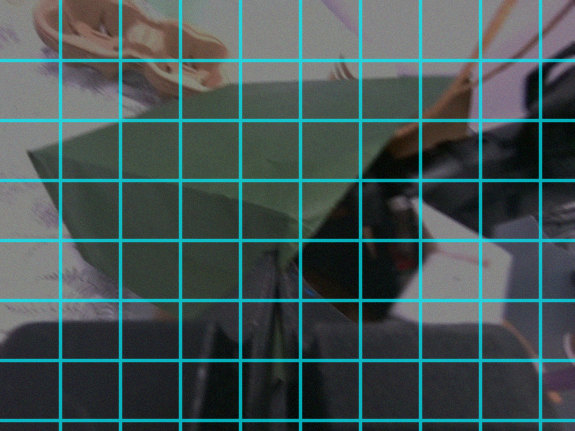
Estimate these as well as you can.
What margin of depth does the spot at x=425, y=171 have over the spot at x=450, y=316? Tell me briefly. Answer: The spot at x=425, y=171 is 6.2 centimetres farther back.
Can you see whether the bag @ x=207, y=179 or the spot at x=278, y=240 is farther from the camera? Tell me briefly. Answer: the bag @ x=207, y=179
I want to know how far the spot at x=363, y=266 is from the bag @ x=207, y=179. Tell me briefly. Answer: ~12.9 centimetres
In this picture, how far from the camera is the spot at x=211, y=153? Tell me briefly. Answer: Estimated at 17.8 centimetres.
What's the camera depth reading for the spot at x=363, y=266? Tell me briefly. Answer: Roughly 23.5 centimetres.
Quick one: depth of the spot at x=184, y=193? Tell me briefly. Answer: Approximately 15.4 centimetres.
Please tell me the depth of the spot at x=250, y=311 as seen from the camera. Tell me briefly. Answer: Roughly 8.4 centimetres.
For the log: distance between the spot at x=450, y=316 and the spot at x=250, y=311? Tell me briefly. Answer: About 8.5 centimetres.
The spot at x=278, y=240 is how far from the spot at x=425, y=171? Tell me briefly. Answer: Best guess: 10.7 centimetres.
